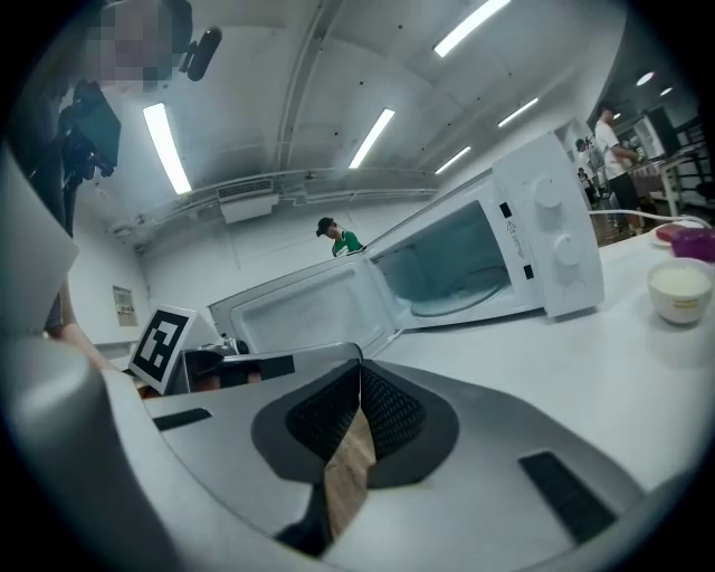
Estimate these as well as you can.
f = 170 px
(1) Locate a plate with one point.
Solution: (465, 296)
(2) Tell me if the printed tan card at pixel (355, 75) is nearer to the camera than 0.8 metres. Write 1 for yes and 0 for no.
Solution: I don't see the printed tan card anywhere in the frame.
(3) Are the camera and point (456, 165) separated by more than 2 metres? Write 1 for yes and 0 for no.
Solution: 1
